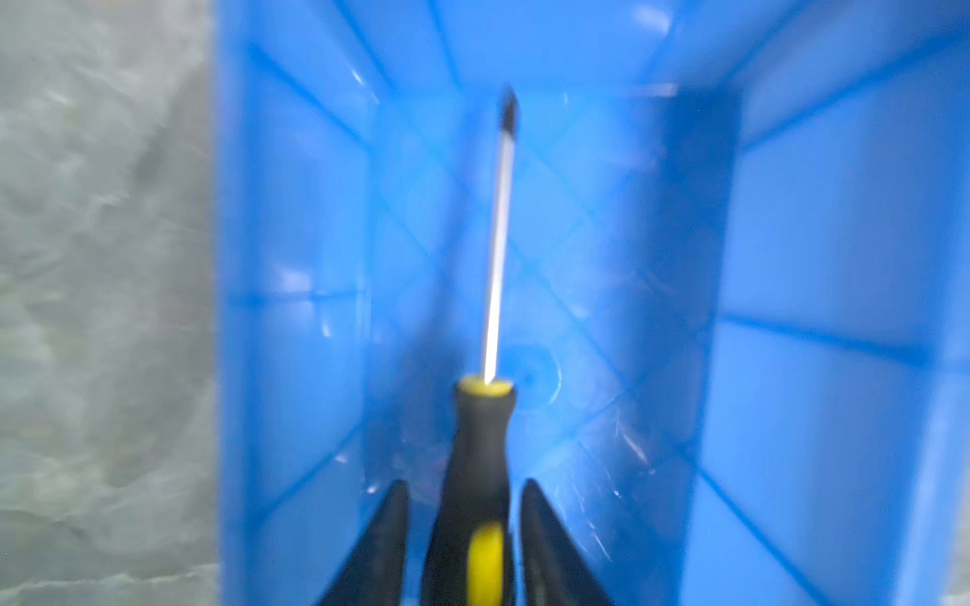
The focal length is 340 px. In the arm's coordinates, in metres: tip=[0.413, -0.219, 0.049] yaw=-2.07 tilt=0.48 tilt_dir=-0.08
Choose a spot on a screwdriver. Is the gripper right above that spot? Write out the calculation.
Screwdriver: pixel (470, 575)
Going straight down, the gripper lands at: (481, 453)
Offset right in the picture ≈ 0.007 m, ignoring height (the point only appears left of the landing spot because of the viewpoint)
Offset up in the picture ≈ 0.005 m, ignoring height (the point only appears below the landing spot because of the viewpoint)
Picture right, in the arm's axes = (cos(yaw), sin(yaw)) = (cos(-2.07), sin(-2.07)) = (-0.479, -0.878)
Picture up, in the arm's axes = (-sin(yaw), cos(yaw)) = (0.878, -0.479)
Move = offset right × picture right + offset up × picture up = 0.007 × (-0.479, -0.878) + 0.005 × (0.878, -0.479) = (0.001, -0.009) m
New position = tip + move = (0.413, -0.219) + (0.001, -0.009) = (0.414, -0.228) m
Distance to move = √(0.001² + (-0.009)²) = 0.009 m
Lined up (within 0.02 m)? 0.009 < 0.02, so yes
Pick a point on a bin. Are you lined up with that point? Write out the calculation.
Bin: pixel (665, 190)
Going straight down, the gripper lands at: (481, 453)
Offset right in the picture ≈ 0.056 m
Offset up in the picture ≈ 0.083 m
Picture right, in the arm's axes = (cos(yaw), sin(yaw)) = (cos(-2.07), sin(-2.07)) = (-0.479, -0.878)
Picture up, in the arm's axes = (-sin(yaw), cos(yaw)) = (0.878, -0.479)
Move = offset right × picture right + offset up × picture up = 0.056 × (-0.479, -0.878) + 0.083 × (0.878, -0.479) = (0.046, -0.089) m
New position = tip + move = (0.413, -0.219) + (0.046, -0.089) = (0.459, -0.308) m
Distance to move = √(0.046² + (-0.089)²) = 0.100 m
Lined up (within 0.02 m)? 0.100 ≥ 0.02, so no
